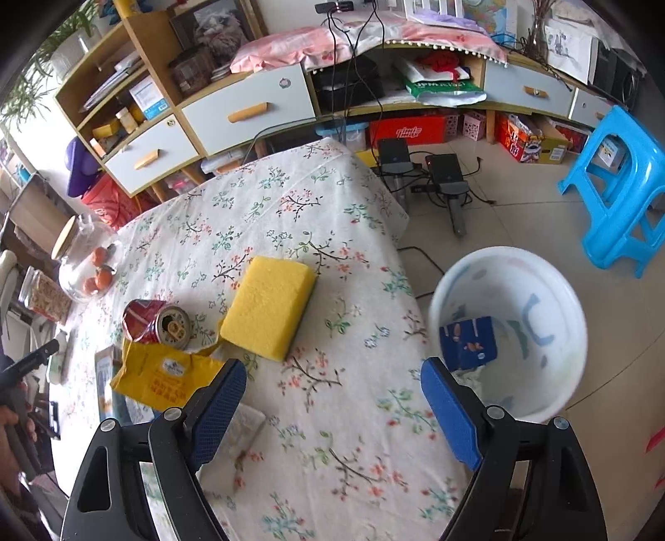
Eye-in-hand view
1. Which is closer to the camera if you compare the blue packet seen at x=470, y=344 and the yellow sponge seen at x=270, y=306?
That would be the yellow sponge.
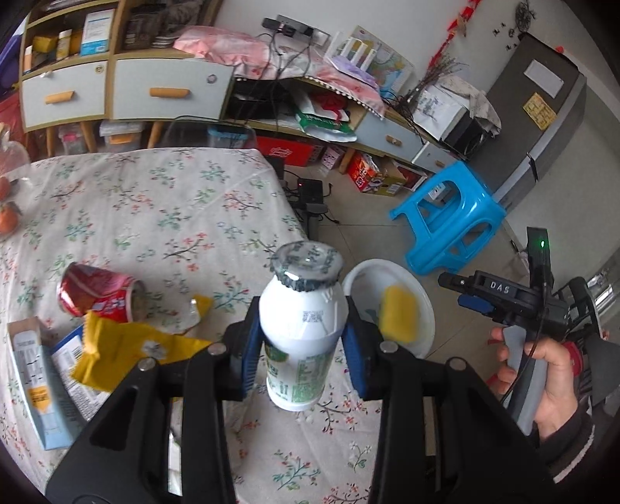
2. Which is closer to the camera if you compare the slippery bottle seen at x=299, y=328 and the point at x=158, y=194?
That would be the slippery bottle seen at x=299, y=328.
